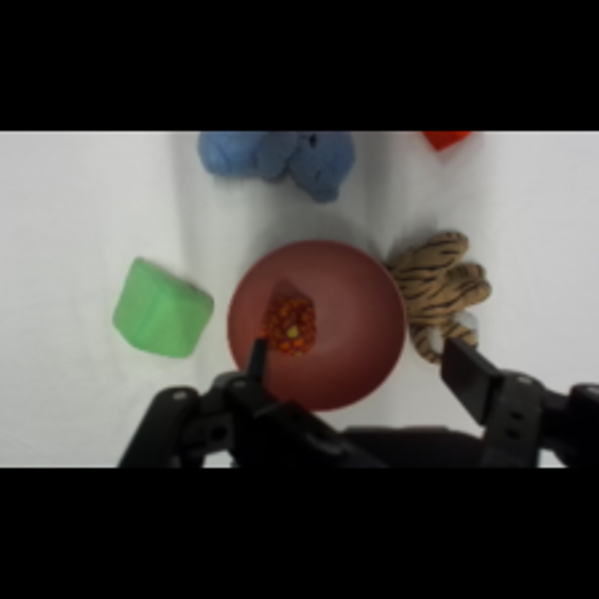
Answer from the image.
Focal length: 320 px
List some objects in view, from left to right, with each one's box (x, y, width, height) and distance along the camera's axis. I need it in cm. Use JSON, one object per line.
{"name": "green block", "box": [112, 259, 102, 99], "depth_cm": 32.7}
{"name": "blue plush toy", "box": [201, 131, 155, 72], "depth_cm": 29.4}
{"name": "red bowl", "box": [227, 241, 179, 171], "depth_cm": 36.1}
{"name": "orange beaded ball", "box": [262, 297, 54, 59], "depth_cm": 34.0}
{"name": "tiger striped plush toy", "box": [388, 233, 104, 131], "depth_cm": 31.3}

